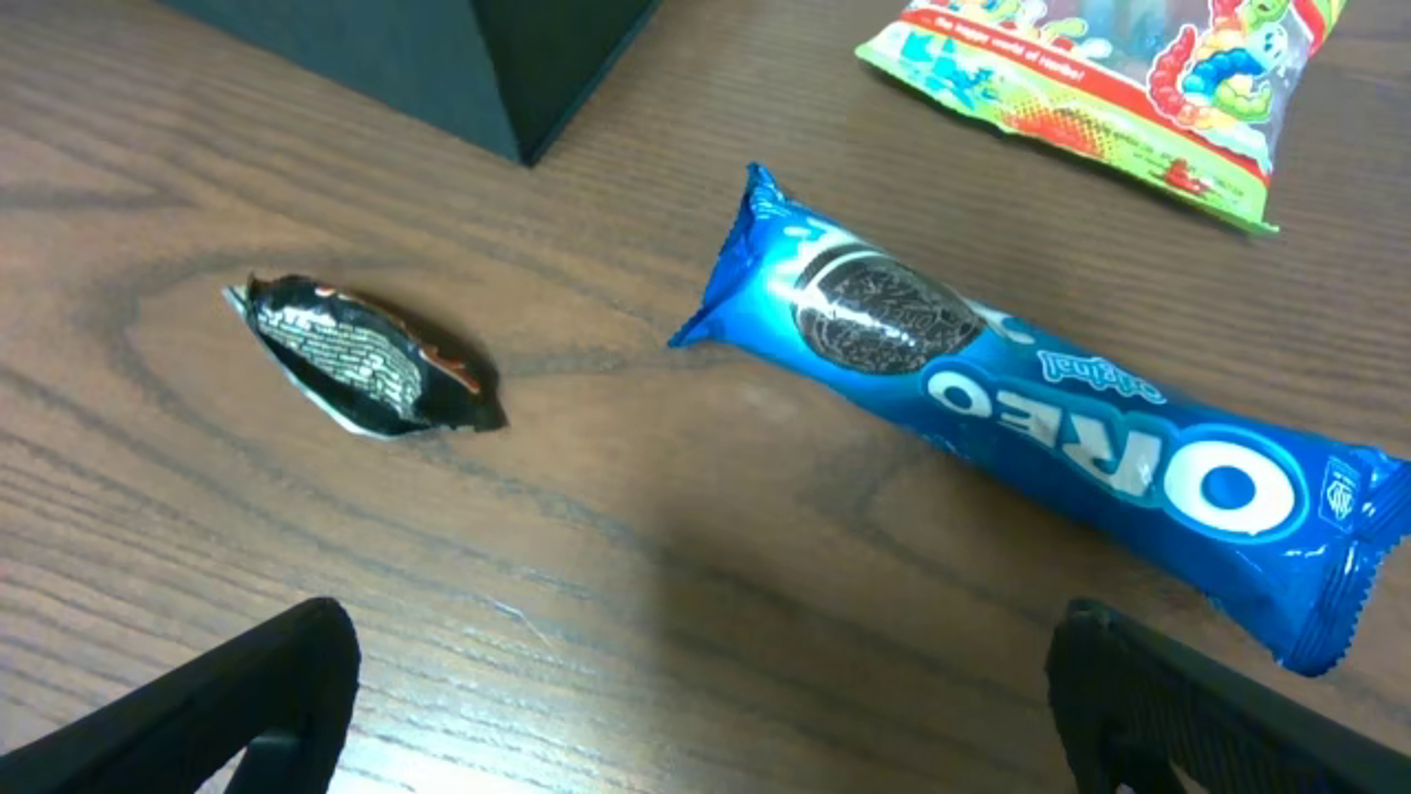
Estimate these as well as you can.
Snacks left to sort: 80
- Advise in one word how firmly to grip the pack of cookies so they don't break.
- Gently
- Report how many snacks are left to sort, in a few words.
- 80 snacks
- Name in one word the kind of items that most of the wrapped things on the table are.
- Snacks
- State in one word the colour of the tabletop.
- Brown
